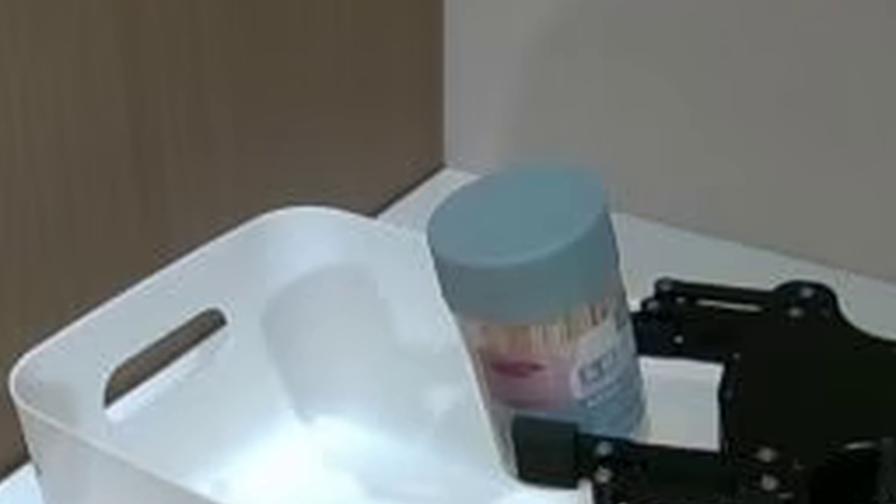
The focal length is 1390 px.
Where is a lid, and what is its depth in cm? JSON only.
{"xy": [523, 239], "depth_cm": 35.5}
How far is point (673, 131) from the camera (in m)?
0.832
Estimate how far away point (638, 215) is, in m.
0.871
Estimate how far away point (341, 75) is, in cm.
82.6
